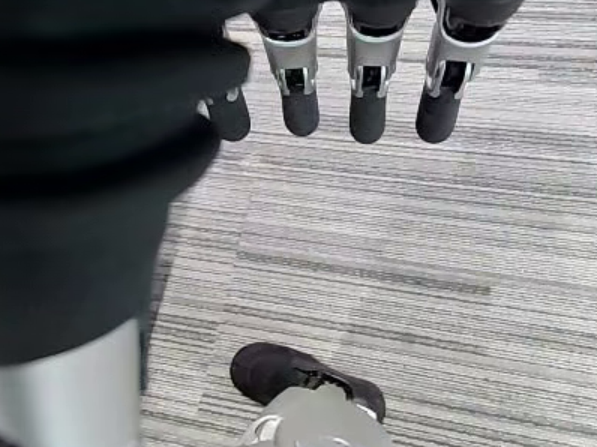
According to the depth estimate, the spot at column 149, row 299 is 81 mm from the camera.
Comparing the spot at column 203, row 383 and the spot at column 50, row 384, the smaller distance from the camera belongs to the spot at column 50, row 384.
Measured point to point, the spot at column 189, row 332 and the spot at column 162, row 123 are 605 mm apart.
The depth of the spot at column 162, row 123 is 65 mm.
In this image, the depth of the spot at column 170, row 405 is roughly 619 mm.
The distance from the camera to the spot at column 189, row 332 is 637 mm.
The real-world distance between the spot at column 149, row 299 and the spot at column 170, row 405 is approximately 594 mm.
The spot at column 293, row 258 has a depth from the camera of 630 mm.
